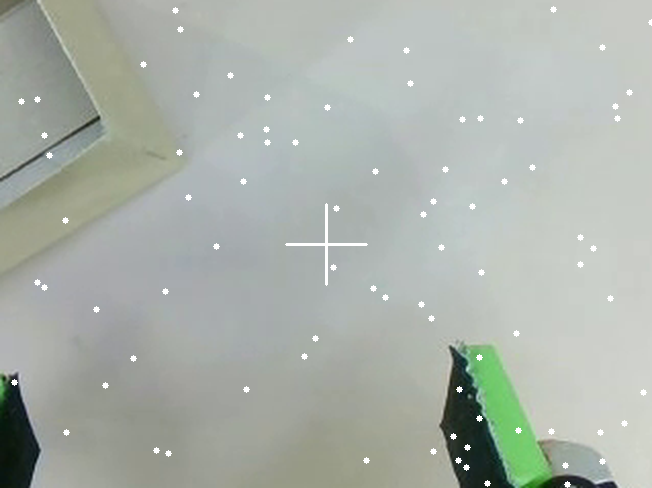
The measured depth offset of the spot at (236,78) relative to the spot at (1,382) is 11.4 centimetres.
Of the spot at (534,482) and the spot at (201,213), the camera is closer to the spot at (534,482).
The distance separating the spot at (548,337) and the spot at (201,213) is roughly 12.2 centimetres.
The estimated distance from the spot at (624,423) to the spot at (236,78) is 17.7 centimetres.
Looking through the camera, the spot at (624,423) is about 23.8 centimetres away.
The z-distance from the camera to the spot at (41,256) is 23.9 centimetres.
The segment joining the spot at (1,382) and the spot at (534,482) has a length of 9.2 centimetres.
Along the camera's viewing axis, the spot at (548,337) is 23.8 centimetres out.
